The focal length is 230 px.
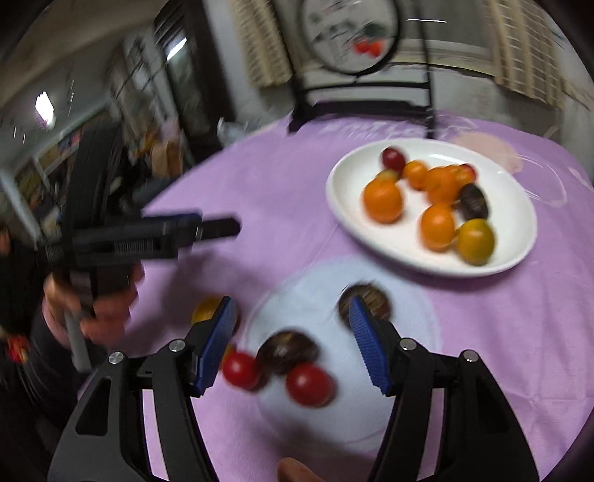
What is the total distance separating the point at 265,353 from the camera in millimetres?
138

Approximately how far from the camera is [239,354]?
14.5cm

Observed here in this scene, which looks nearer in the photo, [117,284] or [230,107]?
[117,284]

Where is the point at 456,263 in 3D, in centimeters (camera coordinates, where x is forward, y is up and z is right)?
(16.6, -1.9, 14.5)

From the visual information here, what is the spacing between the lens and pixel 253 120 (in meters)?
1.455

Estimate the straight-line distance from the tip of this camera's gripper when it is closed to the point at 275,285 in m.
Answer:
0.086

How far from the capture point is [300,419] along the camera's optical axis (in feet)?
0.398

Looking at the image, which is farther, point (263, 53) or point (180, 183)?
point (263, 53)

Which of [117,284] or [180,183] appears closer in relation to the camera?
[117,284]

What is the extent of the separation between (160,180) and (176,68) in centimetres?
99.6

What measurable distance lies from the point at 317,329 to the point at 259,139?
0.493 metres

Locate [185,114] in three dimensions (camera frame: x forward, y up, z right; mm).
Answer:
(1495, 1044, -883)

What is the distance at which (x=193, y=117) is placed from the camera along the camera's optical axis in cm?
147.6

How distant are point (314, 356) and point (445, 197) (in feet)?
0.669

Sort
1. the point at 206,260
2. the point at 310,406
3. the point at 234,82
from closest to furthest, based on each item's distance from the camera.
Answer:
the point at 310,406 < the point at 206,260 < the point at 234,82

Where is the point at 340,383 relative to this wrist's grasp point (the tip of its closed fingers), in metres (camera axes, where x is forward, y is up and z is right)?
(0.006, -0.063, 0.032)

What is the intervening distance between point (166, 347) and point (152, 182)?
2214mm

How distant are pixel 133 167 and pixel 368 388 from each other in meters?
4.204

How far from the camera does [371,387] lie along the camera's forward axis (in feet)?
0.418

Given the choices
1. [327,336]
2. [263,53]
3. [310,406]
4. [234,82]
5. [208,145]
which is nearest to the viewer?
[310,406]

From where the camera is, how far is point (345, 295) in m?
0.171

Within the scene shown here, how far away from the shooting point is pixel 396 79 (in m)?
0.786

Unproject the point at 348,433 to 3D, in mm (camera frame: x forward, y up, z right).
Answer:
(107, -124, 35)

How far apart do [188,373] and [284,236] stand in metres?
0.205

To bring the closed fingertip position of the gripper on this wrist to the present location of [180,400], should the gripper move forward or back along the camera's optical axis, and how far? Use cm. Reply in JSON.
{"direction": "back", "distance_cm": 8.1}

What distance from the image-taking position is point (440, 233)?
0.168 metres

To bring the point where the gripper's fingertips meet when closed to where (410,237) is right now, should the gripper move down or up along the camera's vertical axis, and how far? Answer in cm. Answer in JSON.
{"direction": "up", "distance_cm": 4.2}
